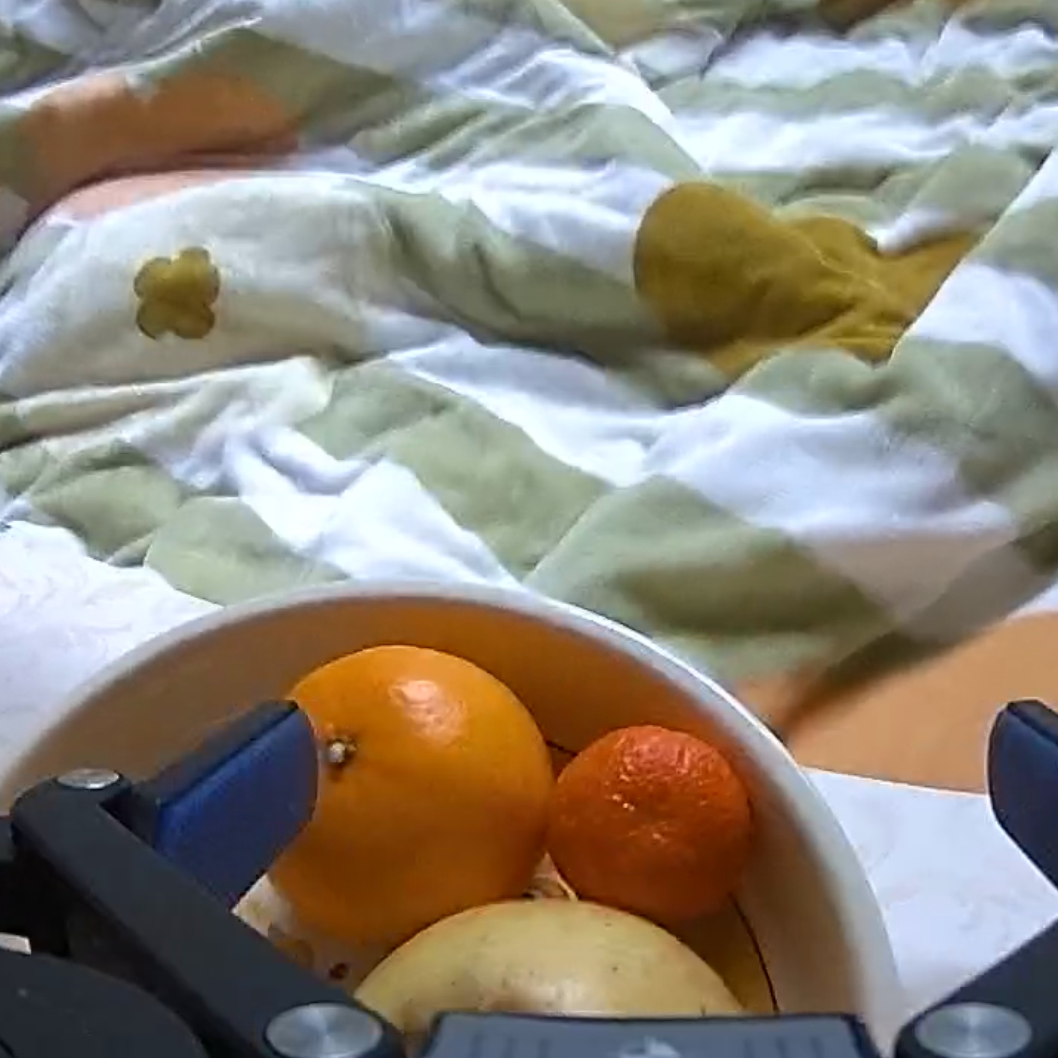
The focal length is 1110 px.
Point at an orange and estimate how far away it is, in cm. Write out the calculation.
Position in the image: (648, 827)
Opposite edges: (554, 793), (749, 849)
Apparent span = sqrt((749 - 554)^2 + (849 - 793)^2) = 203 px
Real span: about 3.5 cm
Distance = focal length * real span / apparent span = 1110 * 3.5 / 203 = 19.1 cm
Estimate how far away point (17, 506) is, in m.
0.58
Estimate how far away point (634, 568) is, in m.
0.43
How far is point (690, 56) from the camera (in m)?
0.83
